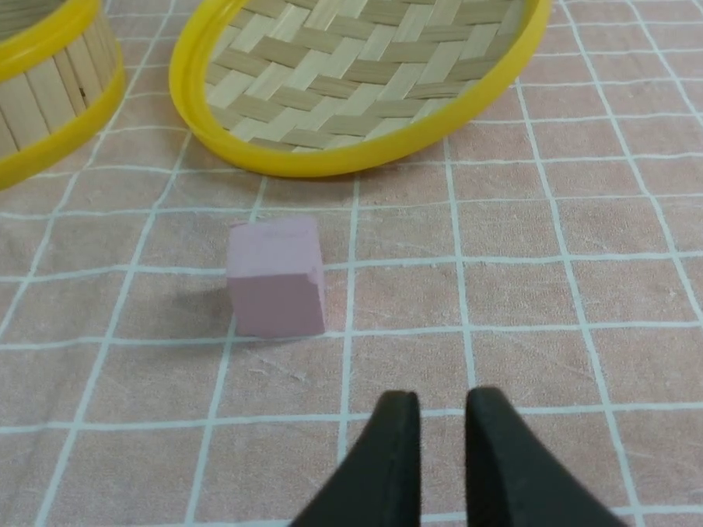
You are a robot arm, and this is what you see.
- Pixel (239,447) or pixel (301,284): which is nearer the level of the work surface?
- Pixel (239,447).
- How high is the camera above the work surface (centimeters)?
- 21.5 cm.
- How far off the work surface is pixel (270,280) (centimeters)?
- 3.2 cm.
